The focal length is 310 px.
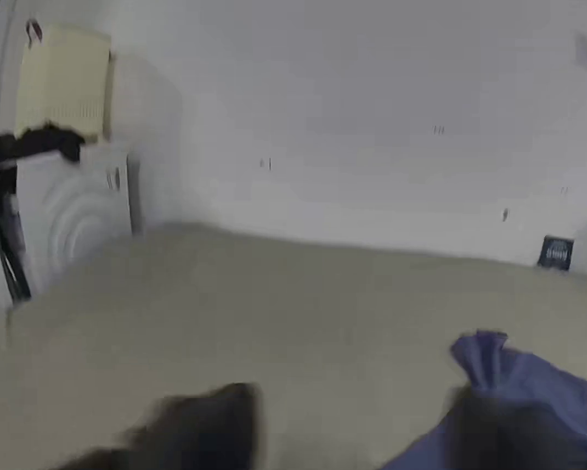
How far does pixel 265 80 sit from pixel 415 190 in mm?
714

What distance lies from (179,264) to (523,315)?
96.5 centimetres

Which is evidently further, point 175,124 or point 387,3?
point 175,124

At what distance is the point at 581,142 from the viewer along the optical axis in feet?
2.859

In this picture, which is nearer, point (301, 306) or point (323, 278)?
point (301, 306)

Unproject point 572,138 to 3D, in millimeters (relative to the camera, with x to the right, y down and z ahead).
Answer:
(1110, -436, 881)

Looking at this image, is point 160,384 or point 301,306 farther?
point 301,306

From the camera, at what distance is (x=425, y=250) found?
1155 mm

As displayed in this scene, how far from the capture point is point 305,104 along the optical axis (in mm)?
1108

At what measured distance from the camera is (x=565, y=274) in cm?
90.4

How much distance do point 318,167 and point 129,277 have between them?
0.752 meters

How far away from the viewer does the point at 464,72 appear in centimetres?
93.8

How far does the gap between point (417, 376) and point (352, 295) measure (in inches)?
12.05

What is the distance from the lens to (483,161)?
1013 mm

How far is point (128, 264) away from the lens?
2.848 feet

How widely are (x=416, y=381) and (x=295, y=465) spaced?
250 millimetres

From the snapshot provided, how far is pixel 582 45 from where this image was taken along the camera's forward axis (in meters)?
0.745

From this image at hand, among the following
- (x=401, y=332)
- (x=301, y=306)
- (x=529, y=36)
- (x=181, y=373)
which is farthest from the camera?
(x=529, y=36)

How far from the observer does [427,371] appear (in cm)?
47.0

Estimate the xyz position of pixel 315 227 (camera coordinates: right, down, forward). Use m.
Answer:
(0.087, -0.032, 1.226)

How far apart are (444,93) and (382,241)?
624mm

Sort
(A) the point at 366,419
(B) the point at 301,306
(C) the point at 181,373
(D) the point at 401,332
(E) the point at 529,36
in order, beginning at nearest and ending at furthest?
(A) the point at 366,419
(C) the point at 181,373
(D) the point at 401,332
(B) the point at 301,306
(E) the point at 529,36

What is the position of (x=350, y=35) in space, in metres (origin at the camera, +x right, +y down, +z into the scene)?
(0.174, -0.743, 0.998)
